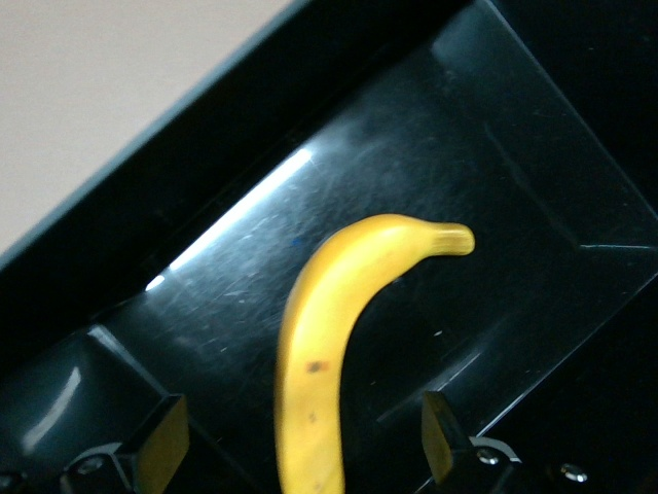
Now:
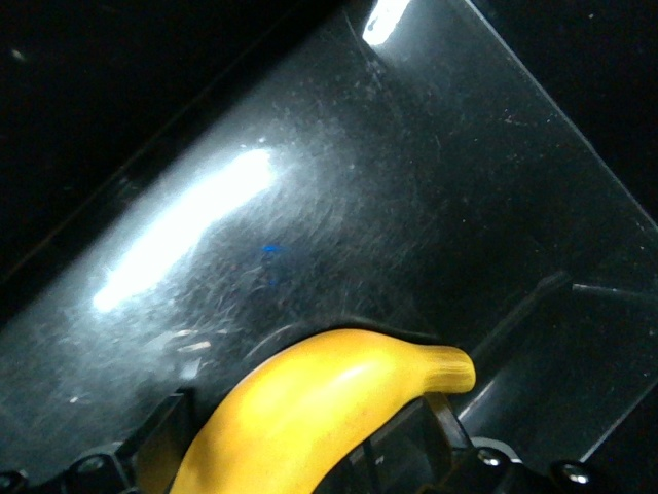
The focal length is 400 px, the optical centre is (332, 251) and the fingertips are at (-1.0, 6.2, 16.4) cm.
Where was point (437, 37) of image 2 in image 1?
[491, 55]
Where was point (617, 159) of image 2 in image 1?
[610, 142]
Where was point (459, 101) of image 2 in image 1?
[503, 98]
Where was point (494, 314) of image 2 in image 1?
[518, 241]
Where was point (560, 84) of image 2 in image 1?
[573, 90]
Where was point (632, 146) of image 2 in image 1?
[620, 132]
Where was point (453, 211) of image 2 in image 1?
[496, 171]
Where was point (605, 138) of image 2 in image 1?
[601, 126]
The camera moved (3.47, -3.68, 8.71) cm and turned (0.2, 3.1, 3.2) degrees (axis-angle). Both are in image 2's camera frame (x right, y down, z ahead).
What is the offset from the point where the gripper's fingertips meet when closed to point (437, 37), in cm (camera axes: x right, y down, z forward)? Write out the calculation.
Same point in image 1: (491, 55)
Lens distortion: small, but the point shifts too little to triangulate reliably
Depth ~ 15.6 cm
Right of the camera = (x - centre x) * depth / focal length = (437 - 332) * 15.6 / 400 = 4.1 cm
Down from the camera = (y - centre y) * depth / focal length = (37 - 251) * 15.6 / 400 = -8.3 cm
From the fingertips = (right, down, depth) - fingertips = (4.1, -8.3, 15.6) - (-1.0, 6.2, 16.4) = (5.1, -14.5, -0.8) cm
If I closed now, would that point be between the fingertips? no
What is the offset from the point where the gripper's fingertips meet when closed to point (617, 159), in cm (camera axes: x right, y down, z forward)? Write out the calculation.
Same point in image 1: (610, 142)
Lens distortion: small
With the camera's turn undone = (610, 142) rotated by (-0.2, -3.1, -3.2) degrees = (573, 133)
Shift in x = 573 - 617 = -44 px
Pixels from centre = 573 - 332 = 241 px
Depth = (focal length * move right - pixels from centre * move ahead) / shift = (400 * 3.47 - 241 * 8.71) / (-44) = (1388 - 2099.11) / (-44) = -711.11 / (-44) = 16.2 cm
Right of the camera ~ 11.7 cm
Down from the camera ~ -3.8 cm
From the fingertips = (right, down, depth) - fingertips = (11.7, -3.8, 16.2) - (-1.0, 6.2, 16.4) = (12.7, -10.0, -0.2) cm
If I closed now, would that point be between the fingertips? no
